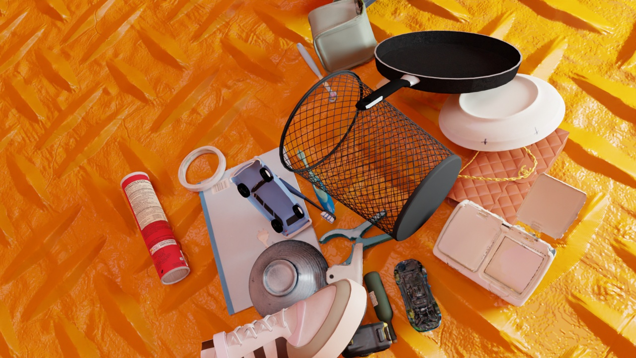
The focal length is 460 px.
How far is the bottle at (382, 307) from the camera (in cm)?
67.4
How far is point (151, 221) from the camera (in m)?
0.786
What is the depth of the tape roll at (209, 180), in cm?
84.4
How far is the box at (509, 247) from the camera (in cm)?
61.9
